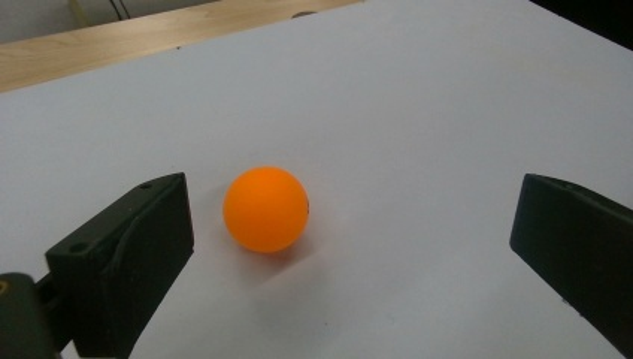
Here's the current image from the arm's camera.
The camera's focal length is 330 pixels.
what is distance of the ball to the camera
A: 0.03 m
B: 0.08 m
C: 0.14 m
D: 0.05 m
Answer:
C: 0.14 m
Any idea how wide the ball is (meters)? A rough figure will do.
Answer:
0.04 m
